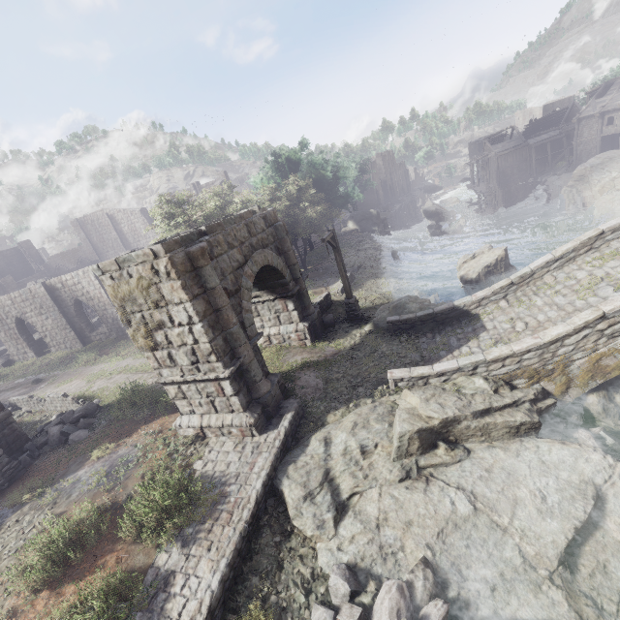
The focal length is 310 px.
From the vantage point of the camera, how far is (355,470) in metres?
7.94

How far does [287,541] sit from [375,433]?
131 inches

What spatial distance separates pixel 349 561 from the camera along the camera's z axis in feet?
20.8

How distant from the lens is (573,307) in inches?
361

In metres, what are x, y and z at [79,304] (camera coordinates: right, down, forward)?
(-18.35, -0.42, 24.72)

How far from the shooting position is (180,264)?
7793mm

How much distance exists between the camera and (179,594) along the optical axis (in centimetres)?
601

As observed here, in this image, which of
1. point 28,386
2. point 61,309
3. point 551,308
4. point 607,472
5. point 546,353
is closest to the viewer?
point 607,472

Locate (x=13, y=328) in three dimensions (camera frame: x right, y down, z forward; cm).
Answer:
(-2547, 162, 2659)

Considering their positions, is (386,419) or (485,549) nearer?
(485,549)

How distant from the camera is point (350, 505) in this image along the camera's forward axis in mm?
7430

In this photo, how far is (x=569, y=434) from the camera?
8398mm

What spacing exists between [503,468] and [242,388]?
7053 millimetres

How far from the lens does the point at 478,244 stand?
96.0 feet

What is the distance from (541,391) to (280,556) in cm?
792

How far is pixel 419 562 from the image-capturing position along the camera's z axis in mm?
6094

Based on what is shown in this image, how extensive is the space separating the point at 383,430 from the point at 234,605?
4956mm

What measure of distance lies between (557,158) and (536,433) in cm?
6470

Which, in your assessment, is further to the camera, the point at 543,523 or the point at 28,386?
the point at 28,386

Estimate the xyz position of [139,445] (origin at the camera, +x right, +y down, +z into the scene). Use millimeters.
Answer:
(-5617, 4465, 10242)

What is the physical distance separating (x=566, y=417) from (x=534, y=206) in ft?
126

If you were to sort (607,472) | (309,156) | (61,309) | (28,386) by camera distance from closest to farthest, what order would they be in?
1. (607,472)
2. (28,386)
3. (61,309)
4. (309,156)

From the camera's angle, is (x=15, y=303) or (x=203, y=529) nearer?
(x=203, y=529)
